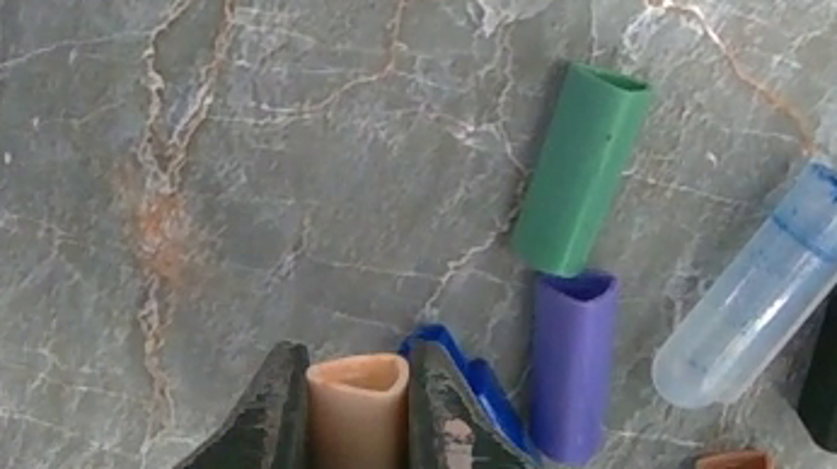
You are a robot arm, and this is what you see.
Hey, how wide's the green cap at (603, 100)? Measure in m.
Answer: 0.012
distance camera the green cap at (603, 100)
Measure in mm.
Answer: 148
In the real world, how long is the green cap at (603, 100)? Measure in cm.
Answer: 3.2
